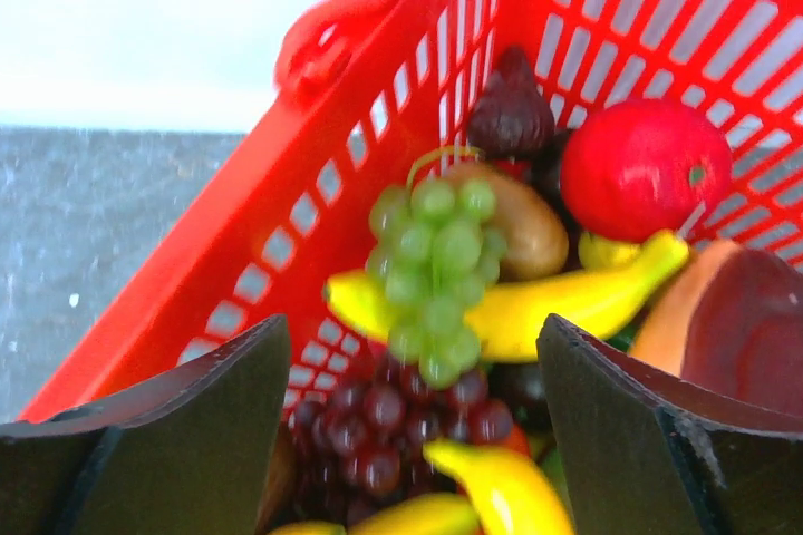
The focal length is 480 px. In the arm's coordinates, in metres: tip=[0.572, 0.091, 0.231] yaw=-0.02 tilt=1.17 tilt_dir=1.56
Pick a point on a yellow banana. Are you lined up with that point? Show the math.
Yellow banana: at (511, 493)
Spot straight below the gripper: (416, 344)
Offset right in the image ~ 0.038 m
Offset up in the image ~ -0.059 m
Image right, in the arm's axes = (cos(yaw), sin(yaw)) = (cos(-0.02), sin(-0.02)) = (1.000, -0.020)
Image up, in the arm's axes = (-sin(yaw), cos(yaw)) = (0.020, 1.000)
Move = offset right * image right + offset up * image up = 0.038 * (1.000, -0.020) + (-0.059) * (0.020, 1.000) = (0.037, -0.060) m
New position = tip + move = (0.572, 0.091) + (0.037, -0.060) = (0.609, 0.031) m
Distance to move = sqrt(0.037**2 + (-0.060)**2) = 0.070 m
Lined up (within 0.02 m)? 0.070 >= 0.02, so no
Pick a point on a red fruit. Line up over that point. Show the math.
Red fruit: at (646, 156)
Spot straight below the gripper: (416, 344)
Offset right in the image ~ 0.104 m
Offset up in the image ~ 0.084 m
Image right, in the arm's axes = (cos(yaw), sin(yaw)) = (cos(-0.02), sin(-0.02)) = (1.000, -0.020)
Image up, in the arm's axes = (-sin(yaw), cos(yaw)) = (0.020, 1.000)
Move = offset right * image right + offset up * image up = 0.104 * (1.000, -0.020) + 0.084 * (0.020, 1.000) = (0.106, 0.082) m
New position = tip + move = (0.572, 0.091) + (0.106, 0.082) = (0.678, 0.173) m
Distance to move = sqrt(0.106**2 + 0.082**2) = 0.134 m
Lined up already (within 0.02 m)? 0.134 >= 0.02, so no
